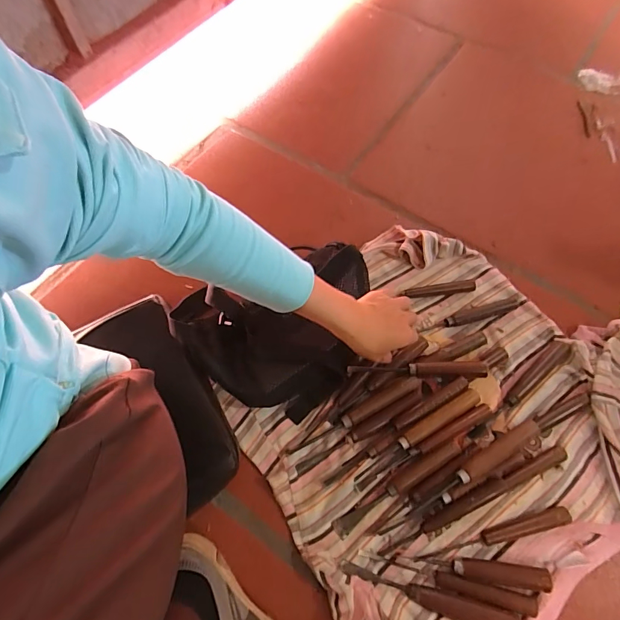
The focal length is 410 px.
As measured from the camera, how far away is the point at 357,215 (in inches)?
28.30

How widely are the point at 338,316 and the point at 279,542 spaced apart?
27.9cm

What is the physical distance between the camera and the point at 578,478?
516 mm

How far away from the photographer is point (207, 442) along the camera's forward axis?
1.459ft

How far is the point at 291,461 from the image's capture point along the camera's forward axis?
1.640 feet

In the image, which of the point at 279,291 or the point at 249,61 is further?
the point at 249,61

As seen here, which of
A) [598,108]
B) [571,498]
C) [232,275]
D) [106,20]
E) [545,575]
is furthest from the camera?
[598,108]

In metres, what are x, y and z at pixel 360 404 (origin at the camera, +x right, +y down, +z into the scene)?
(0.066, 0.124, 0.530)

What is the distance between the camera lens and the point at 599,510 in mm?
498

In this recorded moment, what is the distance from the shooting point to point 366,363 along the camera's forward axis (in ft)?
1.806

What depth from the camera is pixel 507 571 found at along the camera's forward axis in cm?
45.5

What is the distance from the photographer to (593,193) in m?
0.798

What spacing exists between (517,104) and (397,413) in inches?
31.34

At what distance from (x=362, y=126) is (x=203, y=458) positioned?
0.691 meters

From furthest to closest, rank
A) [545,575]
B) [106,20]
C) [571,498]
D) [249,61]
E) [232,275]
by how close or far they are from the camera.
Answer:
[249,61], [106,20], [571,498], [545,575], [232,275]

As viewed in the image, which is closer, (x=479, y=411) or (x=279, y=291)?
(x=279, y=291)

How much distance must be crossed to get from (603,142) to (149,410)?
992 mm

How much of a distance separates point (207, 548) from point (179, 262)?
1.065 ft

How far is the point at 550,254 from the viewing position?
0.764 m

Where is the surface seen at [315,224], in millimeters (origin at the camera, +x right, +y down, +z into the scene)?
(9, -154, 737)

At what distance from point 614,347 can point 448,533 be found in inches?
14.18

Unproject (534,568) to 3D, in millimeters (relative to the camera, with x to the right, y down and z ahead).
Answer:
(252, 291, 457)
